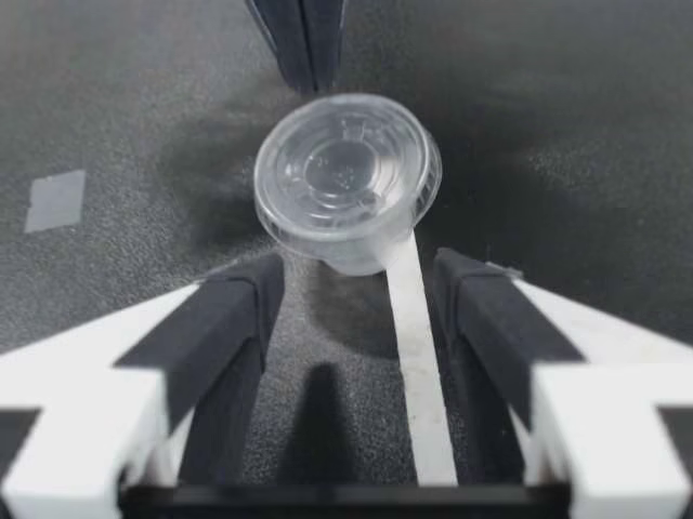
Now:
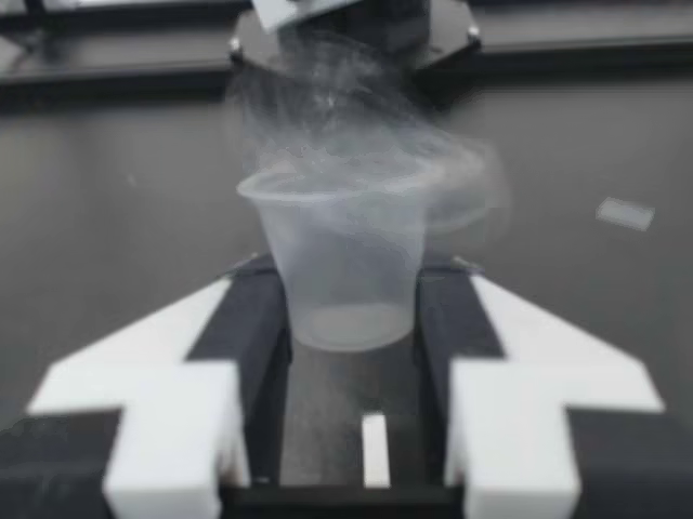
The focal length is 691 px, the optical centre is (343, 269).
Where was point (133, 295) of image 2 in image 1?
[35, 62]
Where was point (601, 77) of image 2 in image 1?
out of view
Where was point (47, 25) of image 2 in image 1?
out of view
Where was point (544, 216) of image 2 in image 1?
out of view
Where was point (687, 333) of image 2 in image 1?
out of view
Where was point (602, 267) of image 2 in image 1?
out of view
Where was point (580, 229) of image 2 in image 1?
out of view
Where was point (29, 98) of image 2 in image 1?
out of view
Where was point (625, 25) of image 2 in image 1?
out of view
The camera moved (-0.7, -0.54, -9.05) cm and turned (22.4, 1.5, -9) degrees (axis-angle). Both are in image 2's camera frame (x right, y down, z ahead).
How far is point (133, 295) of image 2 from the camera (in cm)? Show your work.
Match in image 1: (35, 62)
Lens distortion: small
Corrected for the turn = (35, 62) rotated by (-22.4, -1.5, 9) degrees = (43, 291)
Parallax in x = 43 - 133 = -90 px
Pixels from centre = 43 - 343 = -300 px
Depth = (focal length * move right - pixels from centre * move ahead) / parallax = (691 * (-0.7) - (-300) * (-9.05)) / (-90) = (-483.7 - 2715) / (-90) = -3198.7 / (-90) = 35.5 cm
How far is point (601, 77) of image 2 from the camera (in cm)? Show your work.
Match in image 1: out of view, so can't triangulate
Estimated depth: about 54.2 cm
